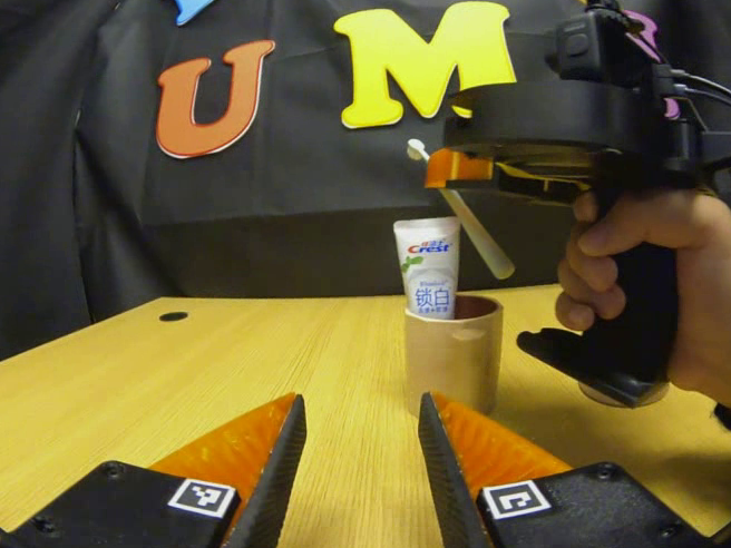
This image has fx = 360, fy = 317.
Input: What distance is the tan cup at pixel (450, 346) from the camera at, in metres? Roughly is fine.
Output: 0.22 m
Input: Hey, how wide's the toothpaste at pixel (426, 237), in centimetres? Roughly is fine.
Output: 4 cm
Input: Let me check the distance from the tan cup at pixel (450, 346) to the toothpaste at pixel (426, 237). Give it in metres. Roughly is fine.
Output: 0.08 m
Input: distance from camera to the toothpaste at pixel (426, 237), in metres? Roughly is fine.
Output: 0.23 m
